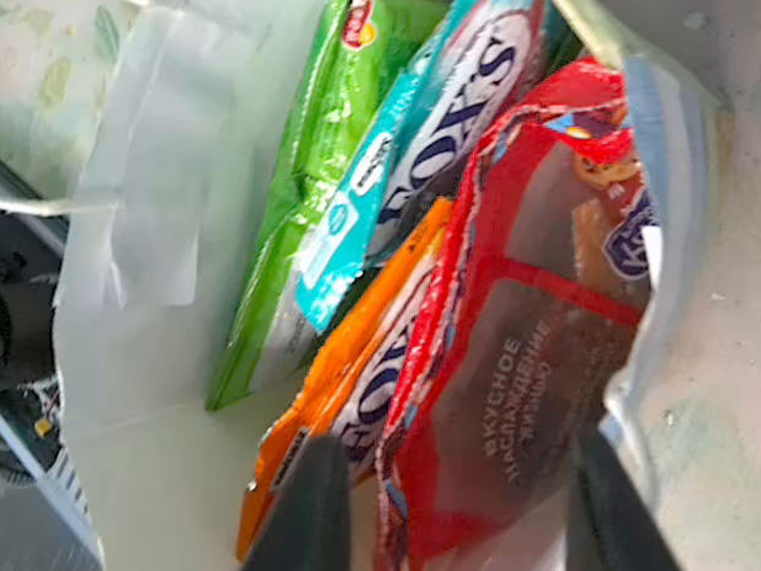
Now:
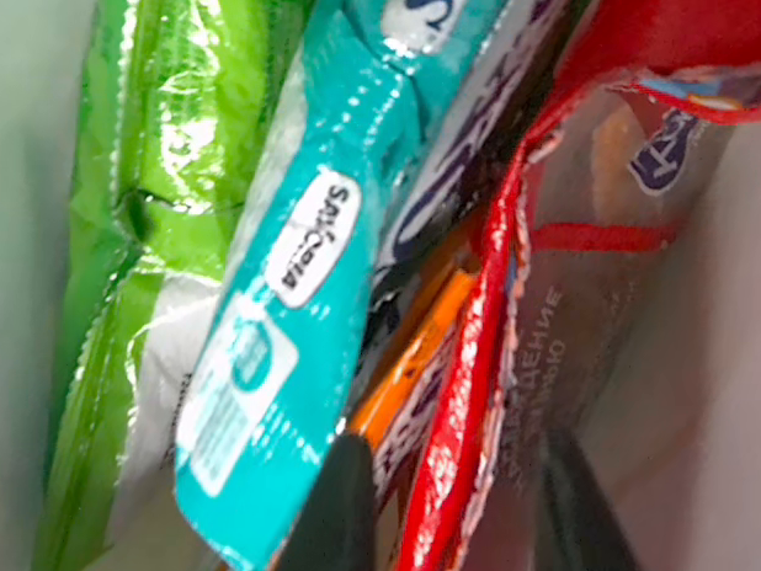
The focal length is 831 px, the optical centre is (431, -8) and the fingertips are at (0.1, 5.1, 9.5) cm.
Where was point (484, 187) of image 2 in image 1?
[463, 168]
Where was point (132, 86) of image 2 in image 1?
[309, 116]
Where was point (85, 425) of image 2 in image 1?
[252, 308]
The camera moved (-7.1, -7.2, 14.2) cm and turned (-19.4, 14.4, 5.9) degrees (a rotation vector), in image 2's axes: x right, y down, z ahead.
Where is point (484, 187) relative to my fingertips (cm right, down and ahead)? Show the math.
Same point in image 1: (463, 168)
Lens distortion: small
With the camera's turn undone = (463, 168) rotated by (19.4, -14.4, -5.9) degrees = (254, -110)
Disparity in y = -110 − 187 = -297 px
Pixels from centre = -110 − (-8) = -102 px
Depth = (focal length × move down − pixels from centre × move ahead) ÷ disparity = (831 × (-7.2) − (-102) × 14.2) ÷ (-297) = (-5983.2 − (-1448.4)) ÷ (-297) = -4534.8 ÷ (-297) = 15.3 cm
Right of the camera ≈ 1.0 cm
Down from the camera ≈ 3.3 cm
Offset = (right, down, depth) − fingertips = (1.0, 3.3, 15.3) − (0.1, 5.1, 9.5) = (0.9, -1.8, 5.8) cm
Is that point where the fingertips would close? no
